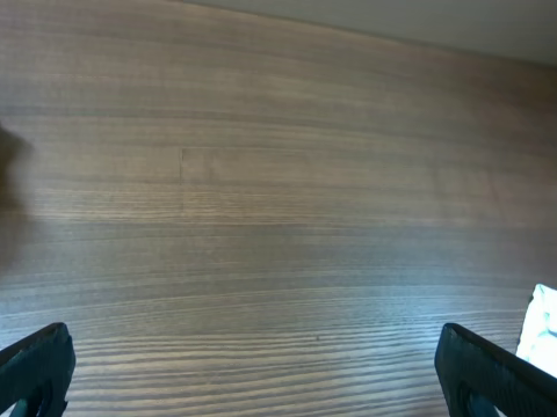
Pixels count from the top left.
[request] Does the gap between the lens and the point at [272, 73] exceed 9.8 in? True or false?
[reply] True
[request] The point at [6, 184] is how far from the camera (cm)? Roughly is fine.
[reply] ~37 cm
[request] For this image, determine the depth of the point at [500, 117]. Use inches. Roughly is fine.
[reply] ~28 in
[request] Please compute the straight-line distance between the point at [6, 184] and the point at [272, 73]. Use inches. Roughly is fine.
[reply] ~15 in
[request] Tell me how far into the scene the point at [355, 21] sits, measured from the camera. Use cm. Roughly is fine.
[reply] ~67 cm
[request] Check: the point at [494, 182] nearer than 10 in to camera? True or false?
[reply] False
